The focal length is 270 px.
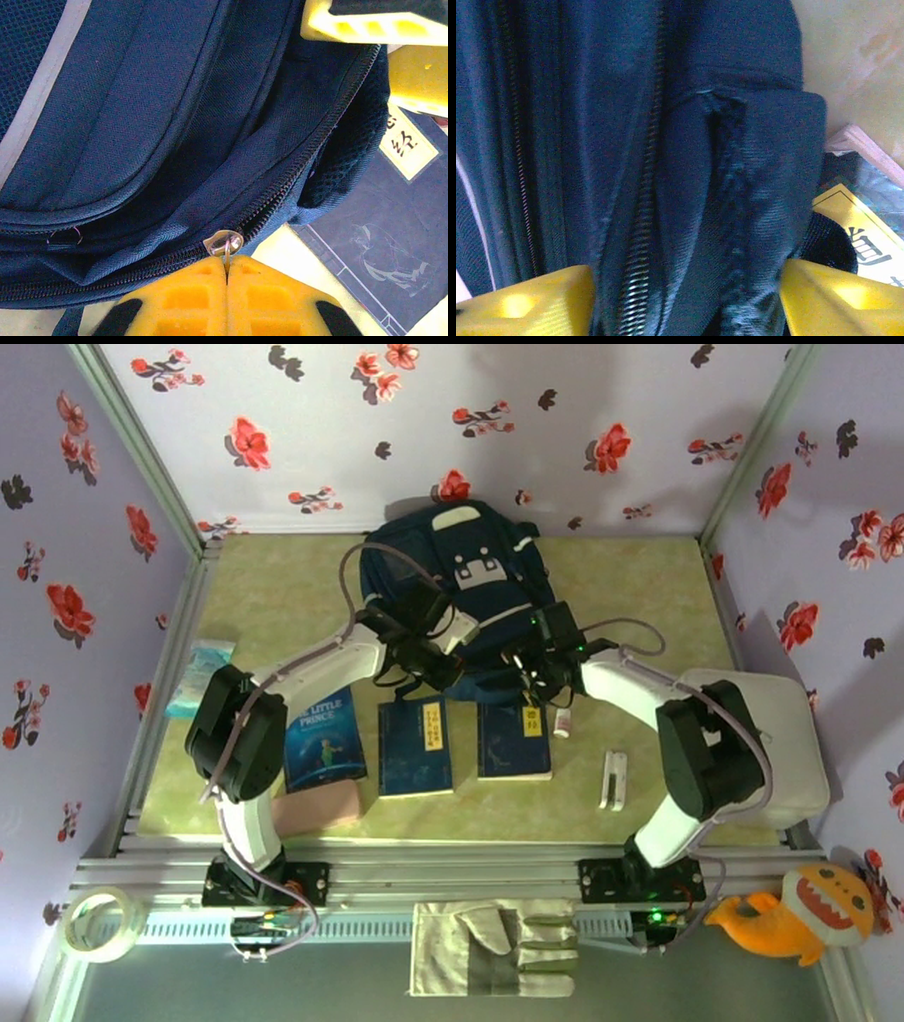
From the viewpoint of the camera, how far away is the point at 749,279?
92mm

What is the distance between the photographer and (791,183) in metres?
0.087

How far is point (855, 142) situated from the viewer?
3.82 inches

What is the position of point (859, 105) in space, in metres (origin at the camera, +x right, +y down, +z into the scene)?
(0.061, -0.021, 0.092)

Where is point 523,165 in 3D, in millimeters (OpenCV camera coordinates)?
(-69, -2, 117)

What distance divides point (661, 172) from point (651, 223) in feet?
0.060

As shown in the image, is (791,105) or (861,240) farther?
(861,240)

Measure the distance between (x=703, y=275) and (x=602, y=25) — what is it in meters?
0.095

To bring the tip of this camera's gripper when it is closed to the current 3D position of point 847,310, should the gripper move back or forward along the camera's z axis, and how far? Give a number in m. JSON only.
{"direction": "back", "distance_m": 0.034}

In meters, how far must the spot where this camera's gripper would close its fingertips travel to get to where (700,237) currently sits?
0.014

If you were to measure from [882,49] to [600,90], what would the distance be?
9.1cm

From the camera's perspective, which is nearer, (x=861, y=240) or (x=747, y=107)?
(x=747, y=107)

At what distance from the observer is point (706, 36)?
90mm

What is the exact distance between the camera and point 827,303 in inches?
2.54

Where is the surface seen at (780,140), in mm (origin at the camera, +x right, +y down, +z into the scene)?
(31, -9, 85)

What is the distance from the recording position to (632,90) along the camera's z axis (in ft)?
0.306

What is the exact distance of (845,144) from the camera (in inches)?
3.89

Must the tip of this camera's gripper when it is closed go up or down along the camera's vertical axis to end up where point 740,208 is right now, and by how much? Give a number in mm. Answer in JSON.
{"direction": "up", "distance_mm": 23}

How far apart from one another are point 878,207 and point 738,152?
0.192 feet

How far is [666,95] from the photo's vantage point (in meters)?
0.095

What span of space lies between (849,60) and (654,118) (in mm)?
67

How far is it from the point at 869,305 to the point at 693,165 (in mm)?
62

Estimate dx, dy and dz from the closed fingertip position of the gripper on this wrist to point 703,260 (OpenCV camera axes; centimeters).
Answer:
(0.6, -0.4, 0.3)

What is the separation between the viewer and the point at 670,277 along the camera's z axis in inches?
3.72
